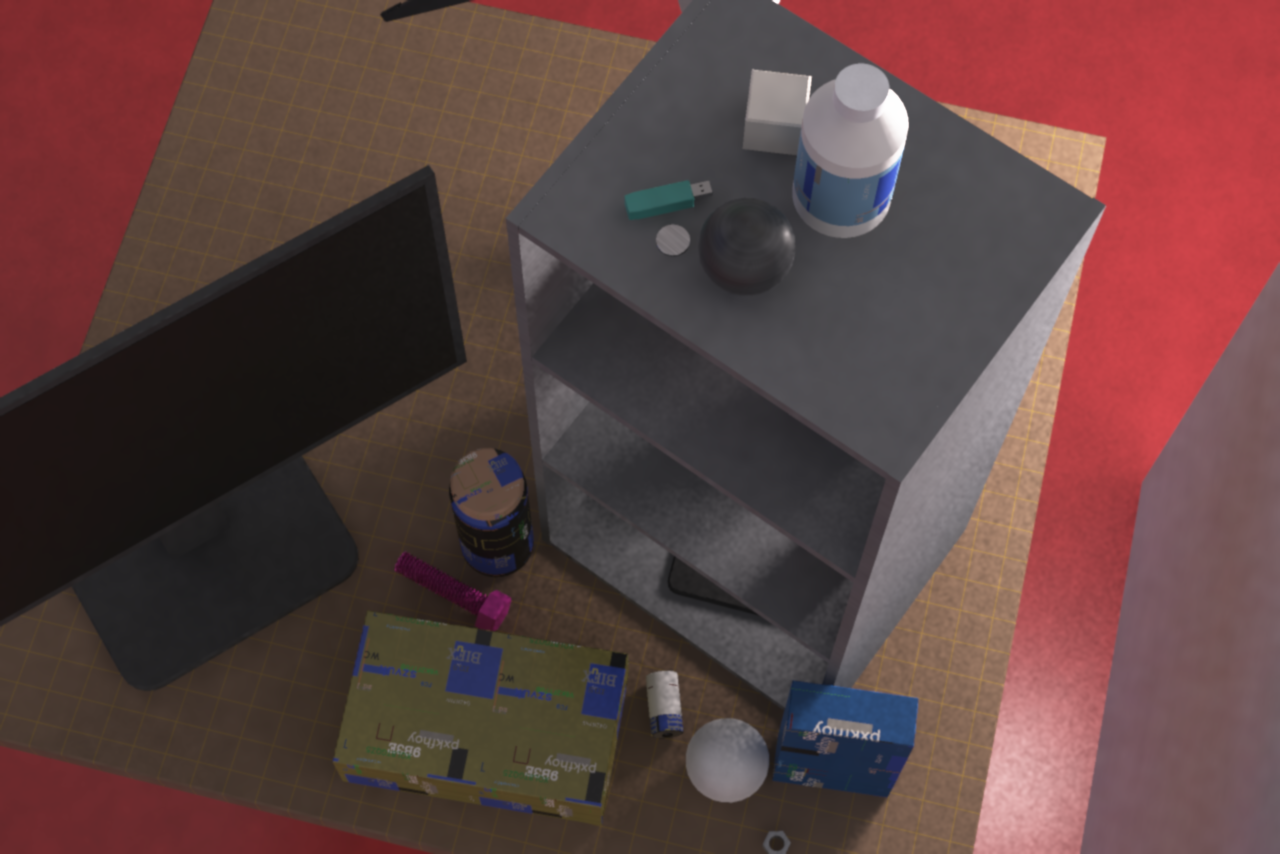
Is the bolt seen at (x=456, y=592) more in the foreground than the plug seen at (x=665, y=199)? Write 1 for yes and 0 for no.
0
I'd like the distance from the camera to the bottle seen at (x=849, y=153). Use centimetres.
It's roughly 119 centimeters from the lens.
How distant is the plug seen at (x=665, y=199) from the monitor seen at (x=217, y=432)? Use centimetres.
51 centimeters
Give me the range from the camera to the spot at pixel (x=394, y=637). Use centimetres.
Depth: 172 centimeters.
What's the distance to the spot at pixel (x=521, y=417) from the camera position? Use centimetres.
186 centimeters from the camera.
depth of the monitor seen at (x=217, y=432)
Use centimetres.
It's roughly 163 centimeters from the lens.
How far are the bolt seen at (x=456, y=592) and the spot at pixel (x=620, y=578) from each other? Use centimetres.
Around 14 centimeters.
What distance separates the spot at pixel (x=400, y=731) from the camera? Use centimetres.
169 centimeters from the camera.
